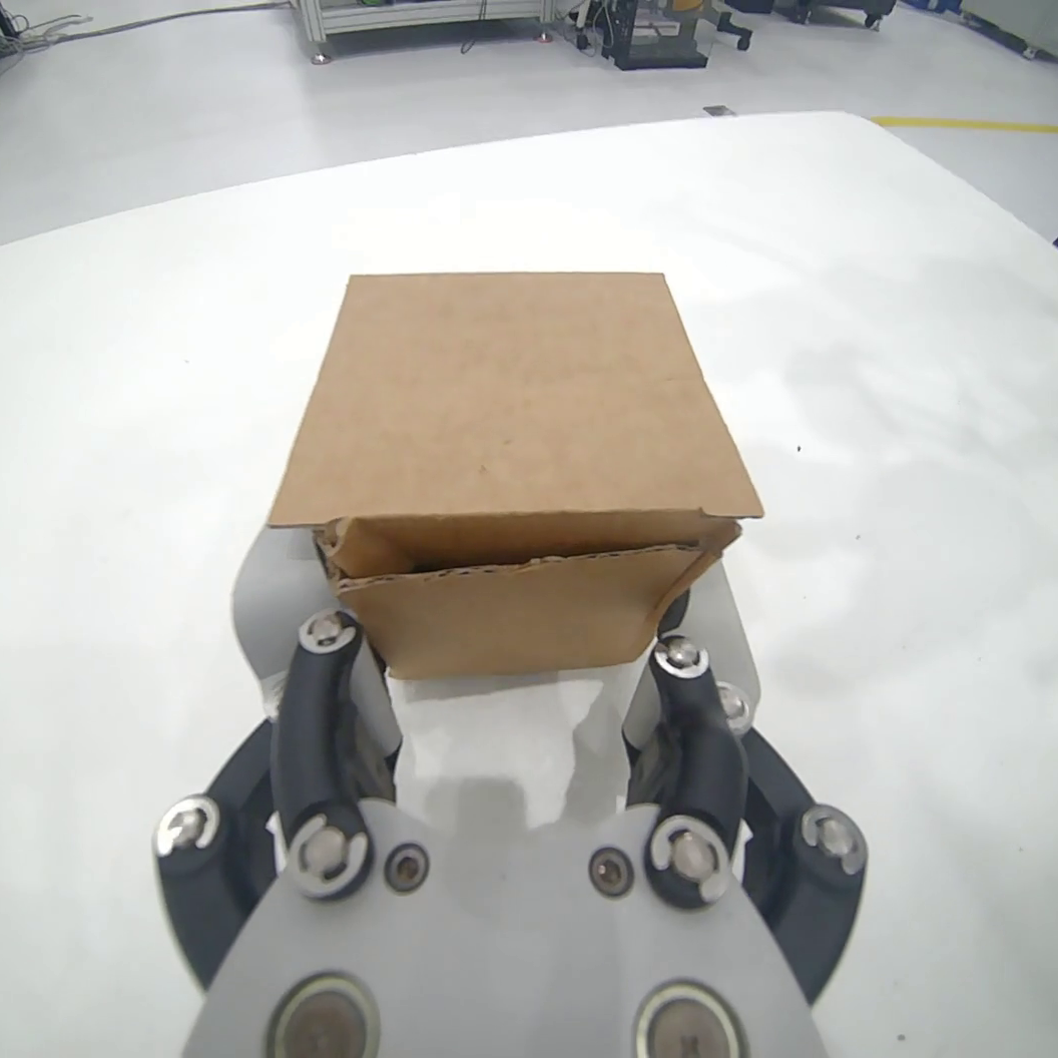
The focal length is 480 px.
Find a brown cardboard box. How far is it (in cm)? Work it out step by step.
Pixel: (517, 468)
Edges: (284, 477), (745, 472)
Span in pixels = √((745 - 284)² + (477 - 472)²) = 461 px
Real span ≈ 8.4 cm
Distance = focal length × real span / span in pixels = 480 × 8.4 / 461 = 8.7 cm
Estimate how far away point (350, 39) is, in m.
2.236
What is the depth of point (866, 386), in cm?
22.4
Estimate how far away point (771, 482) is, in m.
0.196
